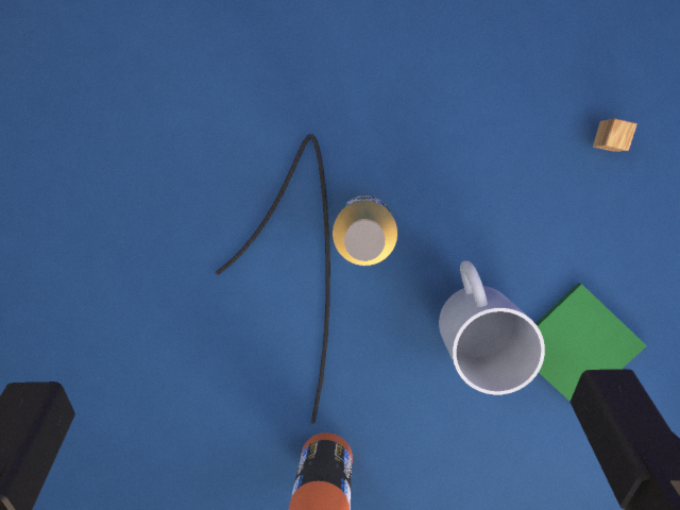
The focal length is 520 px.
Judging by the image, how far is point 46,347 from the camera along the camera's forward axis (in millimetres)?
561

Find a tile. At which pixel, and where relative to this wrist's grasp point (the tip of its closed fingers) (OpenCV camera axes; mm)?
[583, 340], offset (249, 60, 424)

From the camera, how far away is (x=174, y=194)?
20.75 inches

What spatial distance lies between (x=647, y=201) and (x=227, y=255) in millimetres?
420

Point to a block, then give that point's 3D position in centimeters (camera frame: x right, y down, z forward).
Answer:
(614, 135), at (24.8, -10.8, 46.8)

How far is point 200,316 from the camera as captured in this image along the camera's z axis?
0.547m

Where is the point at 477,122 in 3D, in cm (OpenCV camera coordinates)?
(13.3, -12.8, 50.1)

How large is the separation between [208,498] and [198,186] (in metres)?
0.348

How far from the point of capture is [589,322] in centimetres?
51.9

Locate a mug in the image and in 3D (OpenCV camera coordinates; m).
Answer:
[490,338], at (0.154, 0.086, 0.531)

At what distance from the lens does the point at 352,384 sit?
1.806 feet

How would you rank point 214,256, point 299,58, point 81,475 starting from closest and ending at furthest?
point 299,58
point 214,256
point 81,475

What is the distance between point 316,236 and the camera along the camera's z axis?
52.7cm

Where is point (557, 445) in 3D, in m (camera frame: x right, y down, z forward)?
(0.231, 0.203, 0.550)

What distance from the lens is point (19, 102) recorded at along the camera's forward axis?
1.705ft

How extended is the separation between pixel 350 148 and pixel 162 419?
1.169 ft

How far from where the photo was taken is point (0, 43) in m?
0.511

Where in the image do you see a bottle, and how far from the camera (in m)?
[364, 231], 0.376 m

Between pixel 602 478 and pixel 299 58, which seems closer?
pixel 299 58

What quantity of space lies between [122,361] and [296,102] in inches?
13.06

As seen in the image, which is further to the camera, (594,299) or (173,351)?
(173,351)
